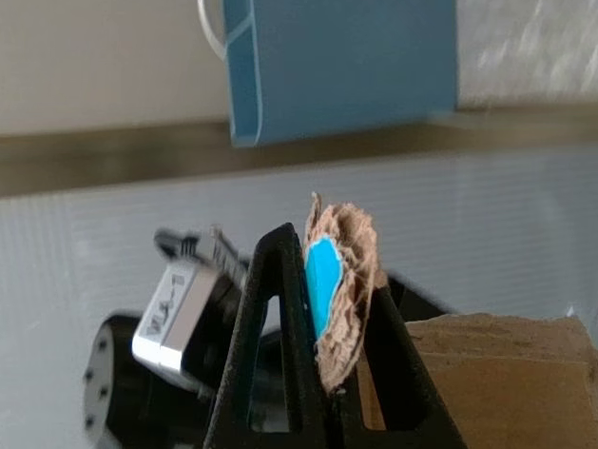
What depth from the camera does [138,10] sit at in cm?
59.8

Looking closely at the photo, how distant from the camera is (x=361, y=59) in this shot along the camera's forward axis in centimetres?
51.9

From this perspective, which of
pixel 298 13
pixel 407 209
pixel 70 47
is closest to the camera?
pixel 298 13

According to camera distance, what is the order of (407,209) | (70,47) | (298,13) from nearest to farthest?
(298,13) → (70,47) → (407,209)

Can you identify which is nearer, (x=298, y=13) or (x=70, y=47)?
(x=298, y=13)

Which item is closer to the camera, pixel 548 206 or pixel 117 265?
pixel 117 265

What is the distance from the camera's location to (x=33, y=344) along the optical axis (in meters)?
0.62

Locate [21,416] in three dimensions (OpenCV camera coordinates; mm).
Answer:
(-301, 206, 627)

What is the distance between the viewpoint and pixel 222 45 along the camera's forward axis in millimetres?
630

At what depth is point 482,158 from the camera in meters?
0.79

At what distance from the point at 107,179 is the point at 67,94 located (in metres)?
0.09

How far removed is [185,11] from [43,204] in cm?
24.0

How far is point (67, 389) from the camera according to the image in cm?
64.2

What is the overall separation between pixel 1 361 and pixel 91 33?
13.67 inches

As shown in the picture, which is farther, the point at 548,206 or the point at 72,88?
the point at 548,206

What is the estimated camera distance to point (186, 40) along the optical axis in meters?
0.62

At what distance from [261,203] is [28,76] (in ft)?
0.88

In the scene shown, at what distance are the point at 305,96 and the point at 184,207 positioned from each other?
210mm

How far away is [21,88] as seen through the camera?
22.59 inches

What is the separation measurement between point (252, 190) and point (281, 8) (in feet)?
0.75

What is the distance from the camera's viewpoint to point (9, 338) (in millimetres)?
613

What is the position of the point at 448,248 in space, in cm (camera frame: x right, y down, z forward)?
(18.7, 3.2, 79.9)

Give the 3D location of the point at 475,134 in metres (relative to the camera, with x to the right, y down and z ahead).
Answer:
(0.202, -0.104, 0.736)
